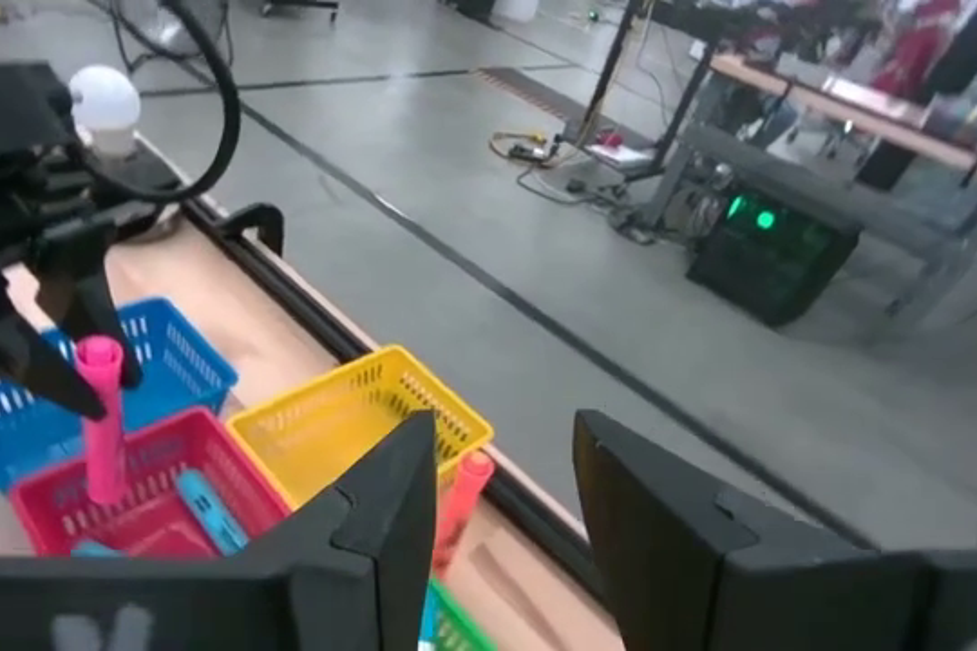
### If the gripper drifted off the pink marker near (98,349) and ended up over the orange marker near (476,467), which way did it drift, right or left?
Right.

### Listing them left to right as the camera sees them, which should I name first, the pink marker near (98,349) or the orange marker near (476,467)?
The pink marker.

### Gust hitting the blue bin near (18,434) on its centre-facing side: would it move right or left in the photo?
Left.

